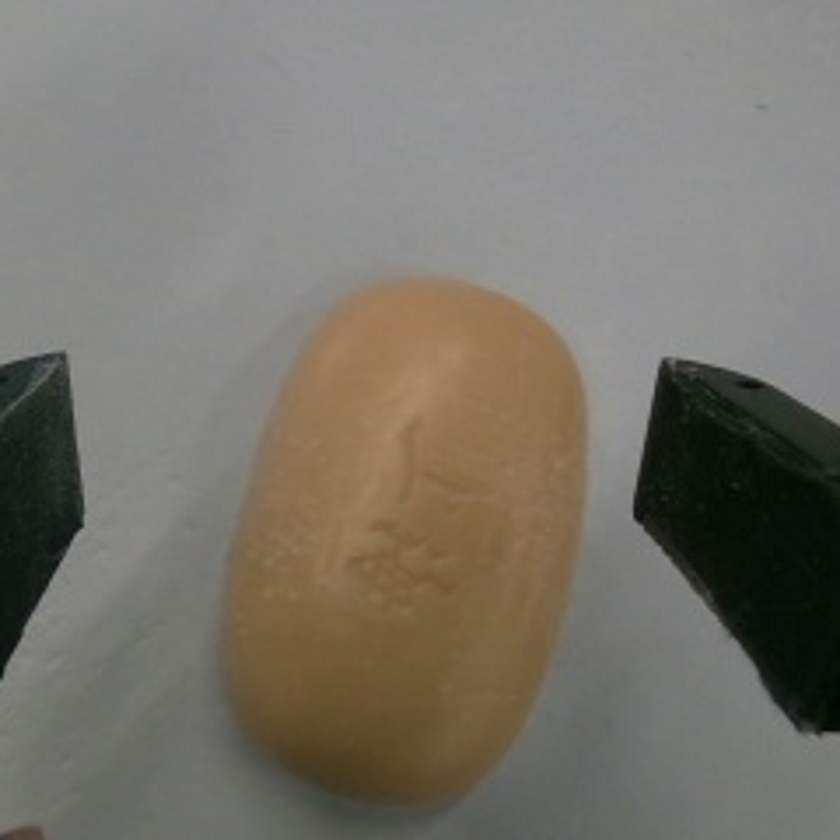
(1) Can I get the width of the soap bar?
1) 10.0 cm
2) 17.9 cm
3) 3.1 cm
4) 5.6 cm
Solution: 4
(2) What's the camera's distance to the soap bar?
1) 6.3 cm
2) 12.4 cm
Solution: 2
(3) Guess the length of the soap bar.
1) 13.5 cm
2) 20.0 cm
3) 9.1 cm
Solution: 3
